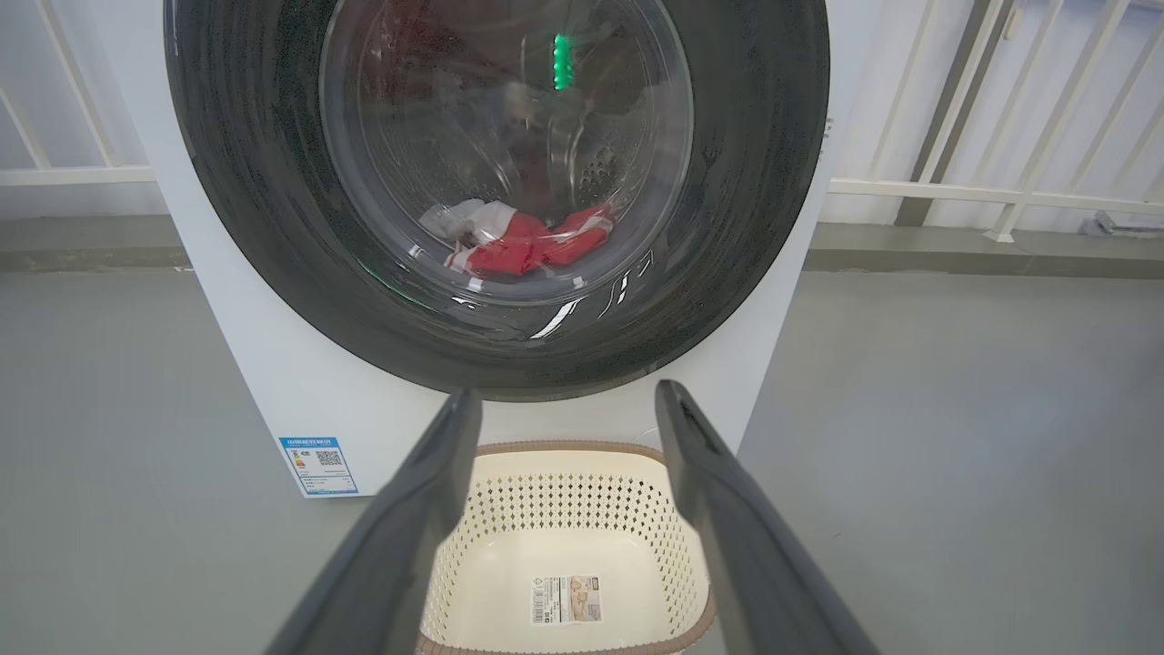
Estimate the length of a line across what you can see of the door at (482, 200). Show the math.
Real size ~ 47.1 cm
Endpoints: (210, 200), (801, 200)
Size in pixels = 801 - 210 = 591 px
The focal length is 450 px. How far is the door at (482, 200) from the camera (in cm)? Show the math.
Depth = focal length * real size / size in pixels = 450 * 47.1 / 591 = 35.9 cm
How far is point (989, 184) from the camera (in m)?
1.315
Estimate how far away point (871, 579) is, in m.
0.520
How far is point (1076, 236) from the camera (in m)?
1.381
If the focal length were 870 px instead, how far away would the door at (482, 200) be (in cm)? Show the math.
Depth = focal length * real size / size in pixels = 870 * 47.1 / 591 = 69.3 cm
